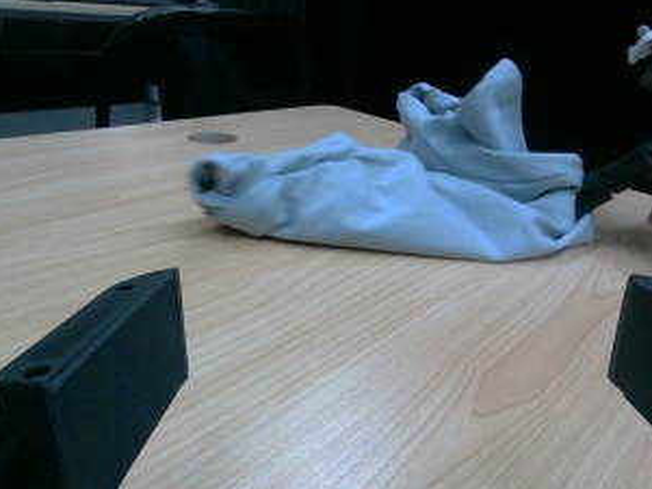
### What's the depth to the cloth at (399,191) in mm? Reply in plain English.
In camera coordinates, the cloth at (399,191) has a depth of 286 millimetres.

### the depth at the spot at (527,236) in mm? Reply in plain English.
In this image, the depth of the spot at (527,236) is roughly 281 millimetres.

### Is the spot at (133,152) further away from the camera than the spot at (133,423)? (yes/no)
Yes

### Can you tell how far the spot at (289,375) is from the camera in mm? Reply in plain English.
The image puts the spot at (289,375) at a depth of 185 millimetres.

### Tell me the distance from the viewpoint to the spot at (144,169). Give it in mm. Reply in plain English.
The distance between the camera and the spot at (144,169) comes out to 390 millimetres.

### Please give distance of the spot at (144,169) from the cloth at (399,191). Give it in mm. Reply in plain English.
A straight line from the spot at (144,169) to the cloth at (399,191) would be 221 millimetres long.

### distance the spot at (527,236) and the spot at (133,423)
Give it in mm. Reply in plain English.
The distance separating the spot at (527,236) and the spot at (133,423) is roughly 259 millimetres.

